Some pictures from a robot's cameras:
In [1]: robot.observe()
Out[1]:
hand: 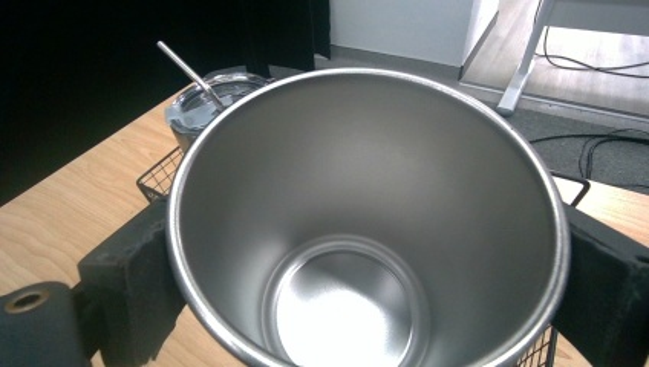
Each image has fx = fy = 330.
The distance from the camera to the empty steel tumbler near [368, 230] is 0.12 metres.
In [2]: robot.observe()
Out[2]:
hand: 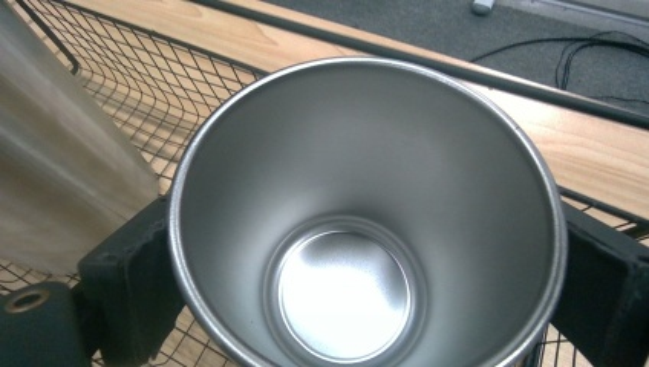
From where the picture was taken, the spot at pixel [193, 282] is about 0.06 metres away.
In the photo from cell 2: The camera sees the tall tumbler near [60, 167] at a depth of 0.14 metres.
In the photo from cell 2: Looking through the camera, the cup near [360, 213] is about 0.12 metres away.
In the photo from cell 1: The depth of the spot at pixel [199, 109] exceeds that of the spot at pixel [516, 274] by 0.19 metres.
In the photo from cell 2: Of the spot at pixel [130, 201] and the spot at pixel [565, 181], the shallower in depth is the spot at pixel [130, 201].
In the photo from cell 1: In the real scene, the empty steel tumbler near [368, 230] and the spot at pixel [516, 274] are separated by 0.05 metres, point to point.
